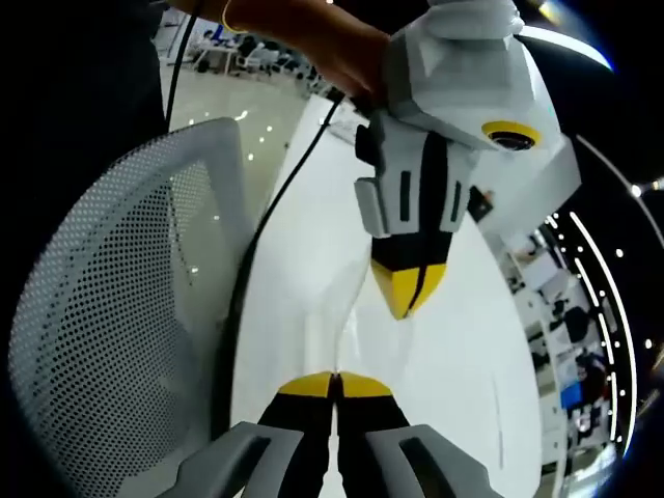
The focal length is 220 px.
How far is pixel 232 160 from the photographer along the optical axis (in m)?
0.19

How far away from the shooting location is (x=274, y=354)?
0.21m

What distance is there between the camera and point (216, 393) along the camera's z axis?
16.3 centimetres

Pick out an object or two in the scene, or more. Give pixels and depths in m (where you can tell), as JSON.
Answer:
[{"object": "faint bag", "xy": [337, 327], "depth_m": 0.270}, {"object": "table", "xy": [467, 352], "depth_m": 0.387}, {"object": "white mesh chair", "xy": [114, 311]}, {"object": "black cable", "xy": [274, 204]}]

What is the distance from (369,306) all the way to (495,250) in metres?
2.64

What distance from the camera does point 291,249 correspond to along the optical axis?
303mm

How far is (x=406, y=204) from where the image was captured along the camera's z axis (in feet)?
0.36

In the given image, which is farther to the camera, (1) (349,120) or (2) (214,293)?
(1) (349,120)

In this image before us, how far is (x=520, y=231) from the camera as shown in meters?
1.81

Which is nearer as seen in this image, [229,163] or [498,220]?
[229,163]

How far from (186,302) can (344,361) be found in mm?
187

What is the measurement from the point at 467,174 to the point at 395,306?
0.10 meters

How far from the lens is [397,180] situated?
0.335 feet

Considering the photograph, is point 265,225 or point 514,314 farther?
point 514,314

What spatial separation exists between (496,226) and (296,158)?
2.51 metres

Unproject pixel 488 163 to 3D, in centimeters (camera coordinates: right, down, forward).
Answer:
(187.8, -122.4, 196.0)

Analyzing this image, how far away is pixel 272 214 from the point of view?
32.2 centimetres

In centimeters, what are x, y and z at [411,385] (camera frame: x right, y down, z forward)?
(11.4, 17.7, 27.1)
